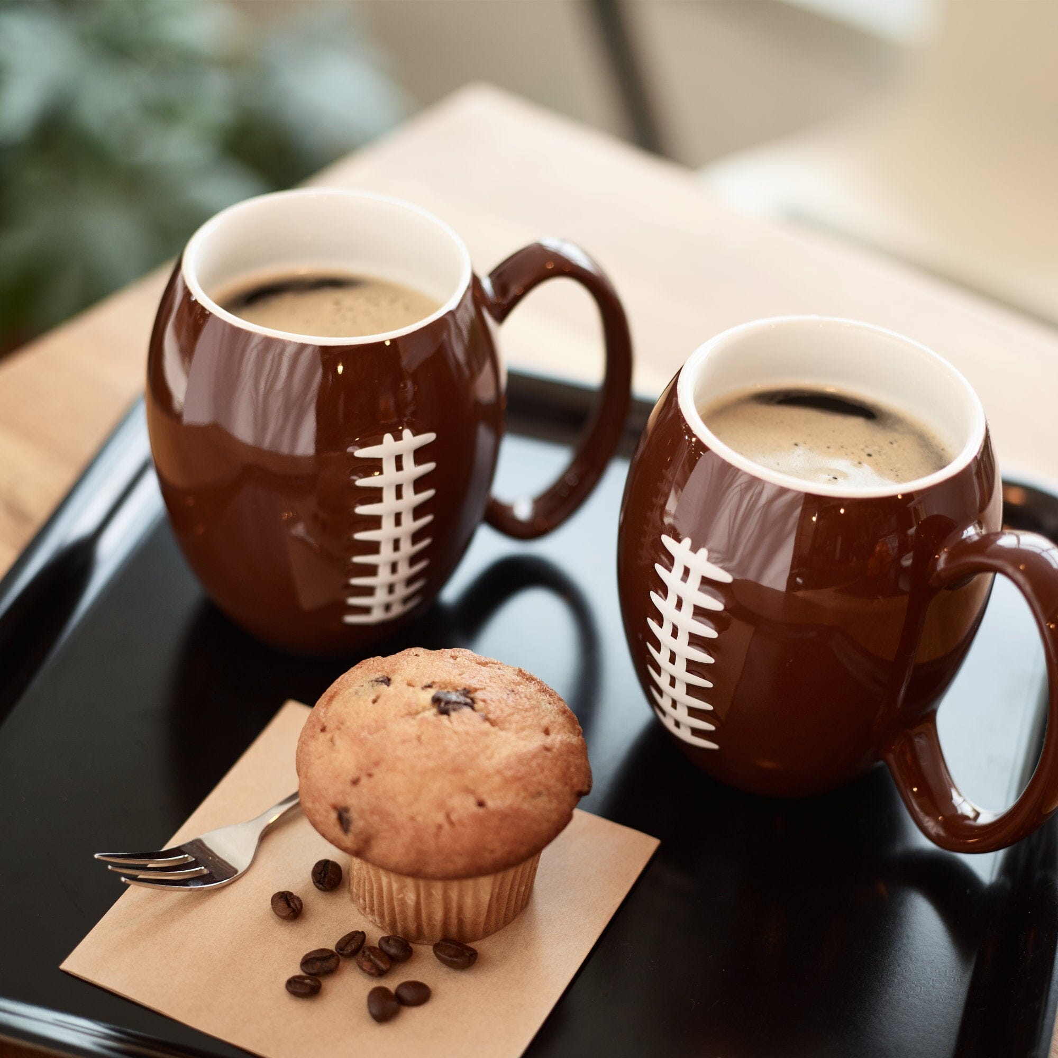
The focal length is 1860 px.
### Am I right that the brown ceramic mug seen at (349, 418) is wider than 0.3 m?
no

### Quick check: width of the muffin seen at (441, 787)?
0.075 m

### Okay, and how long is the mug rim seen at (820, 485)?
0.082 m

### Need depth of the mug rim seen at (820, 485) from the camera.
0.470 m

